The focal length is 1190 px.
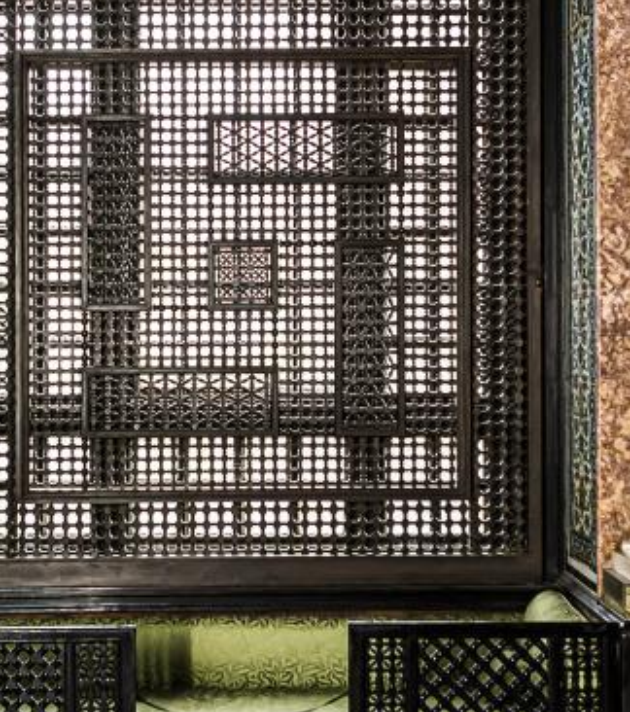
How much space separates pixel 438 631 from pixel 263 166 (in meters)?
1.73

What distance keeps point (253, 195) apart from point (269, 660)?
1681 mm

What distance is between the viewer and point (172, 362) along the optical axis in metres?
4.32

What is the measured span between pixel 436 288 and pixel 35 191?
1.50 m

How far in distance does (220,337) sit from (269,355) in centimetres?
19

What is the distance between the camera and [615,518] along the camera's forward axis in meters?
3.99

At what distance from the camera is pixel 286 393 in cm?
434

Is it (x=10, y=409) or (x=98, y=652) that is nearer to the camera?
(x=98, y=652)

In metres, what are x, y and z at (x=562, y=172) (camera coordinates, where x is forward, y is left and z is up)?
(4.39, -0.90, 0.67)

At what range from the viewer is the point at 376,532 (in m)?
4.41

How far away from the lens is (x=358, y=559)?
439cm

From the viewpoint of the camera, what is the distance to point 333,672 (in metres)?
4.39

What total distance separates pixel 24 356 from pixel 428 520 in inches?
62.5

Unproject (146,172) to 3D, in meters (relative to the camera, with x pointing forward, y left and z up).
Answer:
(4.26, 0.61, 0.66)

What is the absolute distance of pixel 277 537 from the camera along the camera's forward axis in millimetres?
4363

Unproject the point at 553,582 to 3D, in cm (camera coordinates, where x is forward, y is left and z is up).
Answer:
(444, -86, -82)

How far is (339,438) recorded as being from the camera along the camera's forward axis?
4366 mm

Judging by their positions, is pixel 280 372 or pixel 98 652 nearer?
pixel 98 652

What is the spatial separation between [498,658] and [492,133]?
186 cm

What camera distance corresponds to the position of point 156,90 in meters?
4.26

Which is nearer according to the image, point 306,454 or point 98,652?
point 98,652
